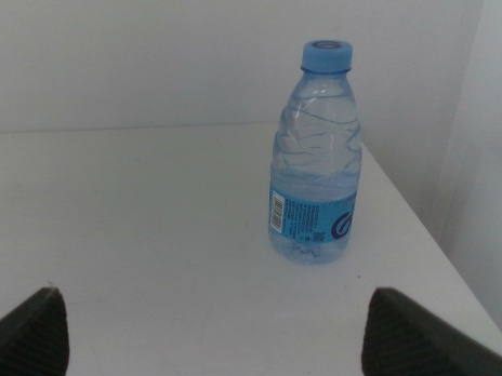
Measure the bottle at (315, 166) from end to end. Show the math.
Real span: about 16.9 cm
Endpoints: (305, 261), (329, 40)
Span in pixels = sqrt((329 - 305)^2 + (261 - 40)^2) = 222 px
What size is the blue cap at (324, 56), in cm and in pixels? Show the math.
Real span: about 2.9 cm
Endpoints: (303, 56), (351, 56)
Span in pixels = 351 - 303 = 48 px
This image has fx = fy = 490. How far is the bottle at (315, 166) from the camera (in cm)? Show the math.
Depth = focal length * real span / span in pixels = 490 * 16.9 / 222 = 37.3 cm
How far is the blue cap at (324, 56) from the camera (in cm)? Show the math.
Depth = focal length * real span / span in pixels = 490 * 2.9 / 48 = 29.6 cm
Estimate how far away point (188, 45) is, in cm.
58.2
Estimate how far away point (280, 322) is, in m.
0.343
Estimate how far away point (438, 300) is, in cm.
35.6
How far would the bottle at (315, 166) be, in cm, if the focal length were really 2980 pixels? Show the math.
Depth = focal length * real span / span in pixels = 2980 * 16.9 / 222 = 226.9 cm
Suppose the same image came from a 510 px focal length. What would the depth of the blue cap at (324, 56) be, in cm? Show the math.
Depth = focal length * real span / span in pixels = 510 * 2.9 / 48 = 30.8 cm
